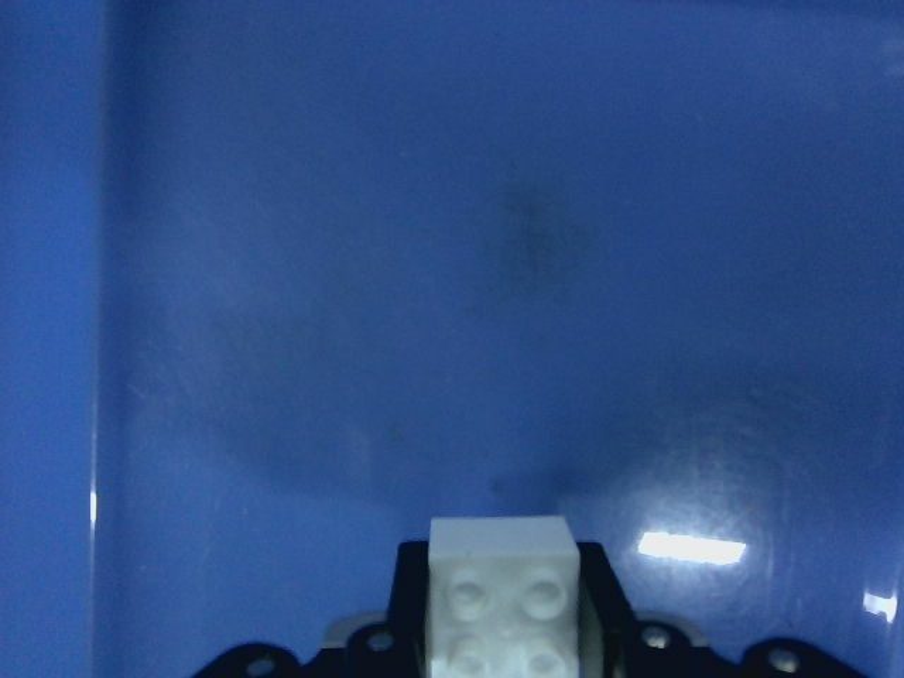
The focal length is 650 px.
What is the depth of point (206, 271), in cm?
17.1
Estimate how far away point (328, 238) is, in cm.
16.9
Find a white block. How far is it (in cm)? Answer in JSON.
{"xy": [503, 572], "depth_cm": 13.7}
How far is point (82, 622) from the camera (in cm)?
18.0
